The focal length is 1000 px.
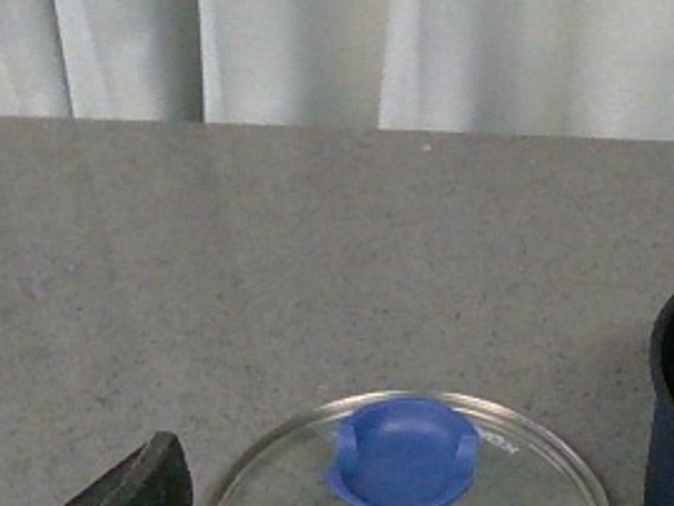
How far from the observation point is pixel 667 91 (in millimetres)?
679

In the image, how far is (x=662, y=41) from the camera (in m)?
0.661

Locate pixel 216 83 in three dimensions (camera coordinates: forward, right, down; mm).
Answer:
(706, -80, -116)

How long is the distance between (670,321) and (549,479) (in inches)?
3.63

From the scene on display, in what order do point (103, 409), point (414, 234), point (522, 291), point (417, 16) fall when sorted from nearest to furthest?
point (103, 409), point (522, 291), point (414, 234), point (417, 16)

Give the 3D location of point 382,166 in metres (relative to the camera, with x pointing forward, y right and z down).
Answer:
(0.704, 0.033, -0.060)

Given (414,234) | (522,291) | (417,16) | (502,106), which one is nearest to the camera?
(522,291)

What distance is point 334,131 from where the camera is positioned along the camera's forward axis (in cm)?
75.8

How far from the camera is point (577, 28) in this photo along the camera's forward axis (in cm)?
68.1

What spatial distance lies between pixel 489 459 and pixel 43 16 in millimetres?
482

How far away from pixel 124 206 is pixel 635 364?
0.350 meters

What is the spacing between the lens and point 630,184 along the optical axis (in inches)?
25.90

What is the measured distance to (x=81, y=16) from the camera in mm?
701

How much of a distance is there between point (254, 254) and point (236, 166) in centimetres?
12.6

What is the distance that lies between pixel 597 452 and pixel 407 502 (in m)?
0.113

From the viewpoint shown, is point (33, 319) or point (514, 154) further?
point (514, 154)

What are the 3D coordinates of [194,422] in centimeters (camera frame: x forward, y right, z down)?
(47.8, -6.5, 7.9)

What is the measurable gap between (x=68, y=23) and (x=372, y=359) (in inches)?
13.81

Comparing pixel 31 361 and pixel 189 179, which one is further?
pixel 189 179

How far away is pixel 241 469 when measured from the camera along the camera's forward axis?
0.445m

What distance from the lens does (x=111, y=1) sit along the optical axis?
705 millimetres

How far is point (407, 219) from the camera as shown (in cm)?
63.3

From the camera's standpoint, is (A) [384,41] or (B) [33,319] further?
(A) [384,41]
